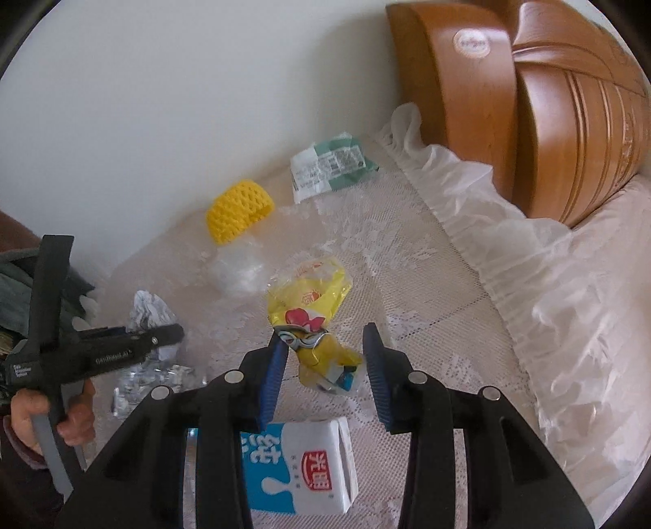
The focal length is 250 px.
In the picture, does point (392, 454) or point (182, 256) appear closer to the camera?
point (392, 454)

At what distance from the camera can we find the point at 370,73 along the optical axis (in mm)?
255

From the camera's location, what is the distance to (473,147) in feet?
0.803

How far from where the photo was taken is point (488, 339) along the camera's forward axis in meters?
0.148

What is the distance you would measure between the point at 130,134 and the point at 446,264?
16.47 inches

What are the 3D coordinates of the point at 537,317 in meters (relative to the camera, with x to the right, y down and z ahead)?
(0.151, 0.034, 0.127)

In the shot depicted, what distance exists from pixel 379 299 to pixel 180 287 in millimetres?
242

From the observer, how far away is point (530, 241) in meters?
0.146

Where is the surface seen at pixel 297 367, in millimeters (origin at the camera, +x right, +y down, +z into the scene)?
(-22, 78, 187)

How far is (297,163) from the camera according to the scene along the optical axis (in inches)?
10.54

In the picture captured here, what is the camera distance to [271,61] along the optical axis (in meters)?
0.224

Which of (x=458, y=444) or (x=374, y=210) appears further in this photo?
(x=374, y=210)

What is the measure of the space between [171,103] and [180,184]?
129 millimetres

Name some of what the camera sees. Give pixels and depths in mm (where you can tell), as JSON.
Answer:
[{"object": "green-and-white packet", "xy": [329, 165], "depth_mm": 269}, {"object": "clear plastic bag", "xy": [238, 271]}, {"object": "milk carton", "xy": [297, 468], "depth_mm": 109}, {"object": "foil blister pack", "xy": [155, 381]}, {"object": "lace cloth", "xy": [406, 261]}, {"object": "carved wooden headboard", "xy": [528, 106]}]

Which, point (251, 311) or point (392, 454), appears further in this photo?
point (251, 311)

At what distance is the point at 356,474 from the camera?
0.127 metres

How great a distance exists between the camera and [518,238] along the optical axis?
154 millimetres

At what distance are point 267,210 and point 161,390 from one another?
0.777 feet
